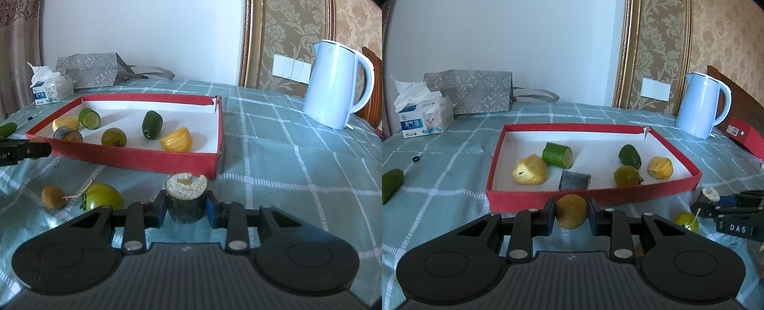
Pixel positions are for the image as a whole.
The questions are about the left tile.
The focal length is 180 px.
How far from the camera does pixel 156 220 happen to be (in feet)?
0.288

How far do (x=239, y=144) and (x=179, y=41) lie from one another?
642 mm

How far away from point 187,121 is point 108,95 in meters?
0.195

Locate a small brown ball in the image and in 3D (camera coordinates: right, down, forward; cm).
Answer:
[53,198], at (-13.3, 4.7, 13.9)

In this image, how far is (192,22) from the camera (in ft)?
2.042

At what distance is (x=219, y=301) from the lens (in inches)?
1.28

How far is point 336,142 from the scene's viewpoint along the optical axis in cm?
28.5

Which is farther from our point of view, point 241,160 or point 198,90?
point 198,90

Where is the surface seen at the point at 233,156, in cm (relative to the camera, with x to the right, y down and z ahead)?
(6.5, 0.7, 23.4)

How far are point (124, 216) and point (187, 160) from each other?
0.108 meters

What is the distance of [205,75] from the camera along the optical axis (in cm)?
74.5

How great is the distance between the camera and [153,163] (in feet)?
0.636

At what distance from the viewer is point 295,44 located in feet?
1.662

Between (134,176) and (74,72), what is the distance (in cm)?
55.6

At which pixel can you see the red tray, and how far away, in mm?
(143, 162), 194 mm

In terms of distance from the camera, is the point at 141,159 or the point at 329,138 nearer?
the point at 141,159

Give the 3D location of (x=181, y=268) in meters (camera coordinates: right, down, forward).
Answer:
(-0.001, 0.036, 0.046)

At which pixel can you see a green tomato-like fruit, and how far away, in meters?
(103, 197), 0.134 meters

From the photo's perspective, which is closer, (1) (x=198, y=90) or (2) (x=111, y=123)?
(2) (x=111, y=123)

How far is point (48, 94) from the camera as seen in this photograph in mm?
425
